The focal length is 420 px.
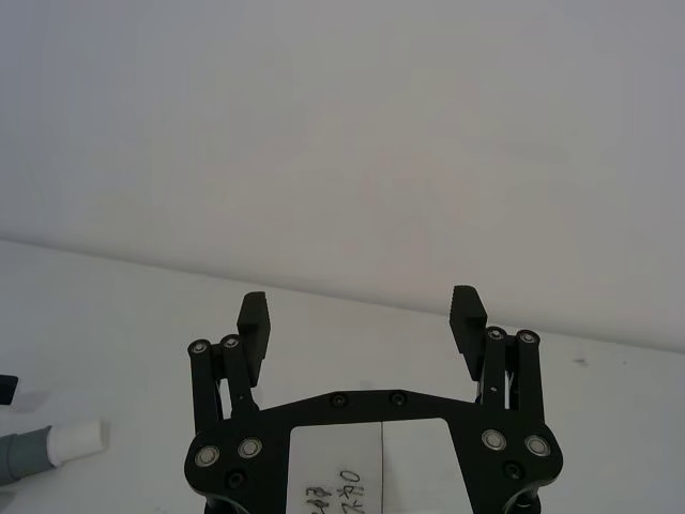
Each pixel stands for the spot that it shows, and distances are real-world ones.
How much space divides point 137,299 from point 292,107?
0.220 m

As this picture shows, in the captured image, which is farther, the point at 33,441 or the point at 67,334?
the point at 67,334

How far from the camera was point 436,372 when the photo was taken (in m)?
0.342

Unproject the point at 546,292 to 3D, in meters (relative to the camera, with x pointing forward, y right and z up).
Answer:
(0.393, 0.190, -0.034)

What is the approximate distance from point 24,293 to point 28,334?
6.2 centimetres

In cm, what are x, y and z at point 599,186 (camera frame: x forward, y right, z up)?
(32.8, 20.0, 5.5)

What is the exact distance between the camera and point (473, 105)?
1.018 ft

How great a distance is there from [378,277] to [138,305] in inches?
8.74

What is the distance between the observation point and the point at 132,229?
441mm

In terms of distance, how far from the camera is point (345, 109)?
1.082 feet

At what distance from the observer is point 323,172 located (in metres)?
0.363

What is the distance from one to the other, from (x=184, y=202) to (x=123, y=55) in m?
0.135

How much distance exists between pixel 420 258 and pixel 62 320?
316 millimetres

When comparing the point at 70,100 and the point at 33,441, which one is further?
the point at 70,100

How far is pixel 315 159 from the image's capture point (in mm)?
358

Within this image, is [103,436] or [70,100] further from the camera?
[70,100]

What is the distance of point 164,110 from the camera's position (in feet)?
1.199

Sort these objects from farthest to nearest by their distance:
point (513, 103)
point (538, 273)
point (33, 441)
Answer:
point (538, 273)
point (513, 103)
point (33, 441)

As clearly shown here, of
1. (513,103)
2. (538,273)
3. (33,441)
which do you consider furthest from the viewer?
(538,273)

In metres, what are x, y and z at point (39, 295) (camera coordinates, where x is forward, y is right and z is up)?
(0.379, -0.278, -0.035)

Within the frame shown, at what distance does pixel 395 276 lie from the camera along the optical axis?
16.18 inches

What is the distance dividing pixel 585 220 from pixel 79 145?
465 millimetres

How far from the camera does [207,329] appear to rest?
1.165 feet
